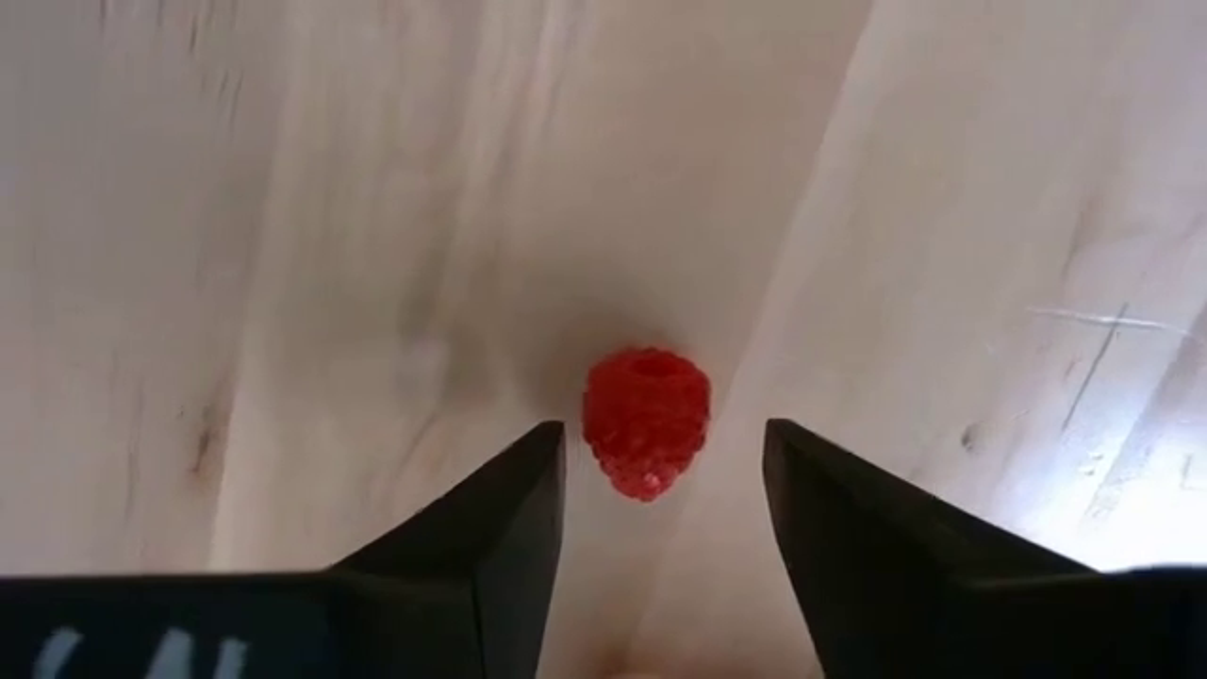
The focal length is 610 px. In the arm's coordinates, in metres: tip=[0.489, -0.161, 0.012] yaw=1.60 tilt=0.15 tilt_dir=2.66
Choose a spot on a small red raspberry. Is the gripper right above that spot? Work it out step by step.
Small red raspberry: pixel (644, 419)
Spot straight below the gripper: (675, 444)
Offset right in the picture ~ -0.006 m
Offset up in the picture ~ 0.005 m
Picture right, in the arm's axes = (cos(yaw), sin(yaw)) = (cos(1.60), sin(1.60)) = (-0.029, 1.000)
Picture up, in the arm's axes = (-sin(yaw), cos(yaw)) = (-1.000, -0.029)
Move = offset right * picture right + offset up * picture up = -0.006 * (-0.029, 1.000) + 0.005 * (-1.000, -0.029) = (-0.005, -0.006) m
New position = tip + move = (0.489, -0.161) + (-0.005, -0.006) = (0.484, -0.167) m
Length of the move = sqrt((-0.005)**2 + (-0.006)**2) = 0.008 m
Lined up (within 0.02 m)? 0.008 < 0.02, so yes
